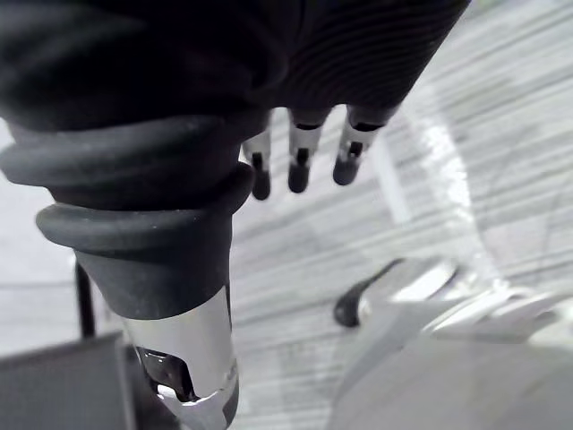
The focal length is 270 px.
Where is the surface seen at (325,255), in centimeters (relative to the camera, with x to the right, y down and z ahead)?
(10.4, 6.8, 61.5)

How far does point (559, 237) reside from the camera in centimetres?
44.5

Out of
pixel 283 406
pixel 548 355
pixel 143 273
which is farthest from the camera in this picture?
pixel 283 406

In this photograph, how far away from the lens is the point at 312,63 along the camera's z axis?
7.0 centimetres

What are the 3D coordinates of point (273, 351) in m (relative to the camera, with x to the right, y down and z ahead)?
(-0.015, 0.304, 0.654)

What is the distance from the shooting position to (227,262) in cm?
8.1

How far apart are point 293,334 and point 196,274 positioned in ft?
2.027

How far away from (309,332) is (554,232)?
487 millimetres

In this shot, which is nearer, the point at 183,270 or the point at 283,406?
the point at 183,270

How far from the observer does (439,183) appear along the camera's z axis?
525mm

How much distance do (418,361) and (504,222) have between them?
1.290ft

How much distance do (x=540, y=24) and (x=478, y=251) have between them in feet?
1.416

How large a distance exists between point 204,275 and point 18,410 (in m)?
0.515

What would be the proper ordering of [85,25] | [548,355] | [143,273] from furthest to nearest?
[548,355], [143,273], [85,25]

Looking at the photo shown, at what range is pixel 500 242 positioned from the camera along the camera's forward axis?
47.9 cm

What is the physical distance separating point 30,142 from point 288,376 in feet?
2.268

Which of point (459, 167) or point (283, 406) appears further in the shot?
point (283, 406)

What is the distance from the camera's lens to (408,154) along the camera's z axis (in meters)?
0.553

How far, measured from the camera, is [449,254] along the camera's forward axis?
50.7 cm

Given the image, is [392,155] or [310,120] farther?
[392,155]

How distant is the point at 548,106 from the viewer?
18.44 inches

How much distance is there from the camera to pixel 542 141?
18.42 inches

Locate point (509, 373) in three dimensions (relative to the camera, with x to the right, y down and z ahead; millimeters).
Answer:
(147, 94, 171)
